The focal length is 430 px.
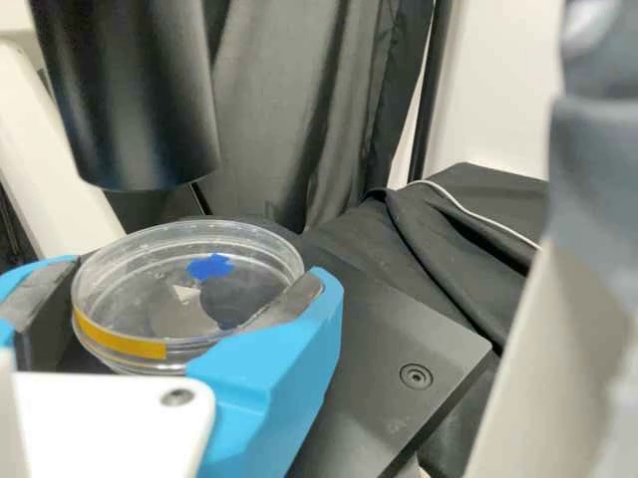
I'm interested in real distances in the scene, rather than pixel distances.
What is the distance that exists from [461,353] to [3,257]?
780mm

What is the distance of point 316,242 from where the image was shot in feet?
1.969

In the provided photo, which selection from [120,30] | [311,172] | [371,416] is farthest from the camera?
[311,172]

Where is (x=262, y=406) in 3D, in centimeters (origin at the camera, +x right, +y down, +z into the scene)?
(-1.0, 2.7, 7.1)

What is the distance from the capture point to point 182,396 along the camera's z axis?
0.223 feet

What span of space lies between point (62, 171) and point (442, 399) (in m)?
0.239

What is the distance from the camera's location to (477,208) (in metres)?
0.669

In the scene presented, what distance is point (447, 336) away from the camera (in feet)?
0.609

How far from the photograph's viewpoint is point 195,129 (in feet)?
0.437

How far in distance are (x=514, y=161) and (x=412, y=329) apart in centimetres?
69.4

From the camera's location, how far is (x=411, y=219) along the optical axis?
62.9 centimetres

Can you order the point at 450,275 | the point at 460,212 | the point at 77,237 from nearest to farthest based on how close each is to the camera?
the point at 77,237, the point at 450,275, the point at 460,212

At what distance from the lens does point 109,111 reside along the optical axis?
0.121 metres

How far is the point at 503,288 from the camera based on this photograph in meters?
0.506

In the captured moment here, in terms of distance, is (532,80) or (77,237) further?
(532,80)

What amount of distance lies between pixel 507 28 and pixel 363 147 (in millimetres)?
379

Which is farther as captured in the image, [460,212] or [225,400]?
[460,212]

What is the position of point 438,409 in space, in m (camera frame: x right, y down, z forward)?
(0.041, 0.062, 0.157)

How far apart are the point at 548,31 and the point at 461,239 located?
0.372 meters

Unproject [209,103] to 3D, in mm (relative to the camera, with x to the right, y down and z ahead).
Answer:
(-36, -43, 138)

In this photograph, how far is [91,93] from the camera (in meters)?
0.119

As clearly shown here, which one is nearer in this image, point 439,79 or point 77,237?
point 77,237

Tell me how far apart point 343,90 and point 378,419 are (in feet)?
2.724
